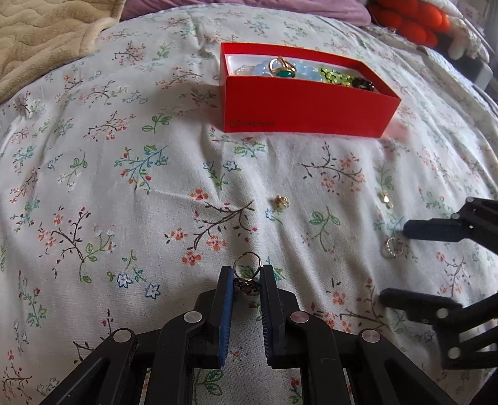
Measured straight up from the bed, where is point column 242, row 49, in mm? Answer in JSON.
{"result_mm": 42}
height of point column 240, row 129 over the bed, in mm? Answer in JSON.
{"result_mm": 0}
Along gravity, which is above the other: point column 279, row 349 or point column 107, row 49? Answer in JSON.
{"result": "point column 279, row 349"}
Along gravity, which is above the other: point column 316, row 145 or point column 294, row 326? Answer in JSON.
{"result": "point column 294, row 326"}
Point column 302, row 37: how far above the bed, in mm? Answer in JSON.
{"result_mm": 16}
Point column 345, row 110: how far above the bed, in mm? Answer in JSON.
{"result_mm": 26}
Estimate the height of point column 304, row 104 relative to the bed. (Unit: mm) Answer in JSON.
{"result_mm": 27}
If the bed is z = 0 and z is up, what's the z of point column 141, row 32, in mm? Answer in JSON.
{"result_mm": 30}
